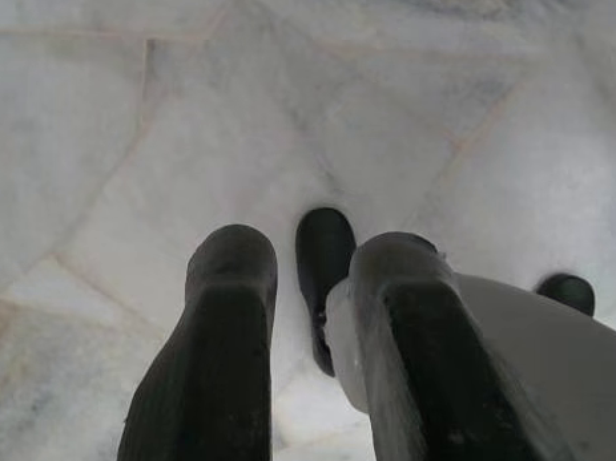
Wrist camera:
The spot at [503, 169] sits 0.625 m from the camera.
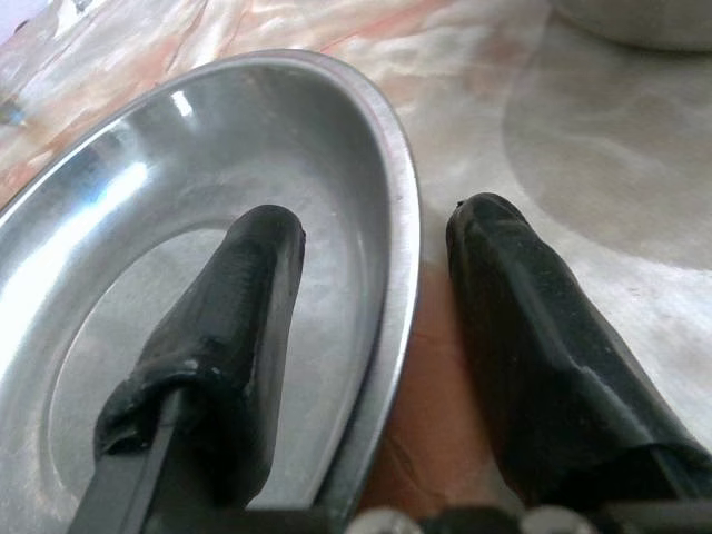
The spot at [99, 197] sits 0.175 m from the camera.
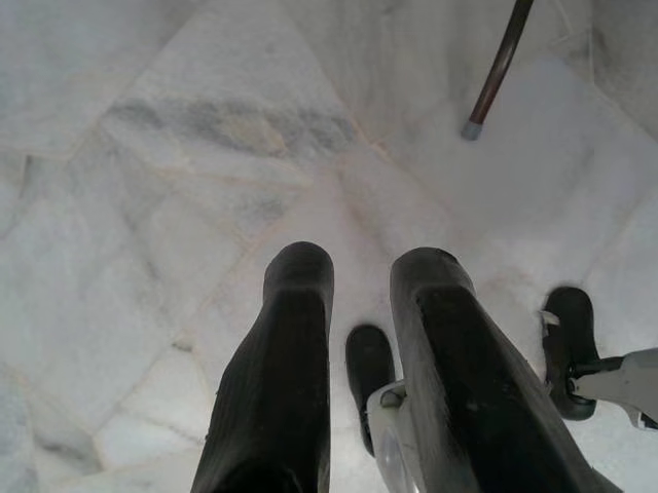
The spot at [392, 35] sits 0.628 m from the camera.
